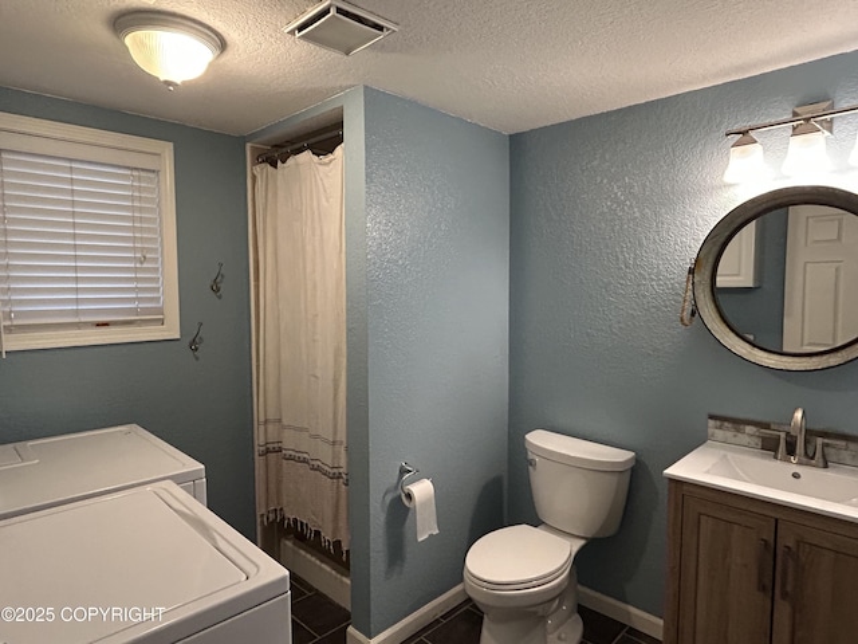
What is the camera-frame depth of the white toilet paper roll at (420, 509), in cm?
218.8
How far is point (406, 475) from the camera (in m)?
2.213
